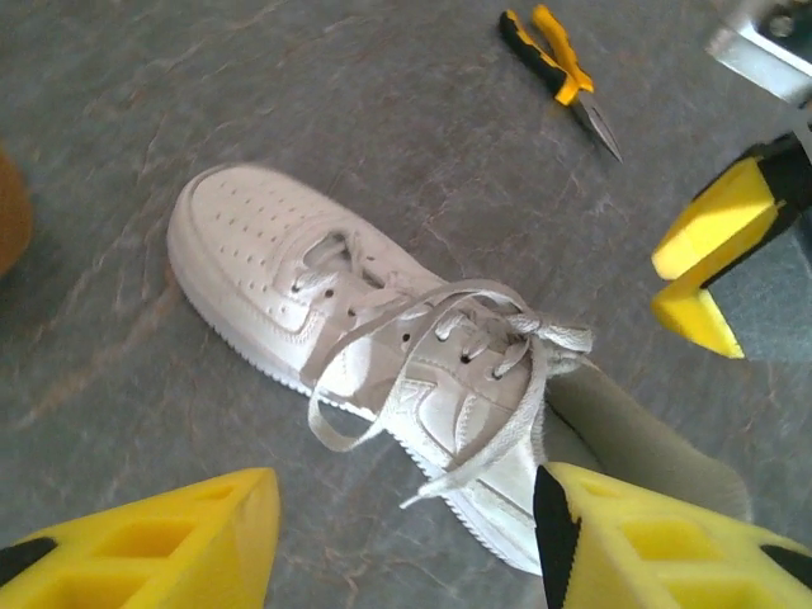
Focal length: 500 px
If a fog effect that thickens with distance were added to this image, which of the shoe at (447, 364) or the pliers at (562, 75) would look more washed out?
A) the pliers
B) the shoe

A)

If you convert top-origin pixel y to y-up coordinates using y' = height - y, which has the larger y', the shoe at (447, 364) or the pliers at (562, 75)?
A) the shoe
B) the pliers

B)

Which of the pliers at (562, 75) or the shoe at (447, 364) could the wrist camera touch with a longer straight move?
A) the pliers
B) the shoe

A)

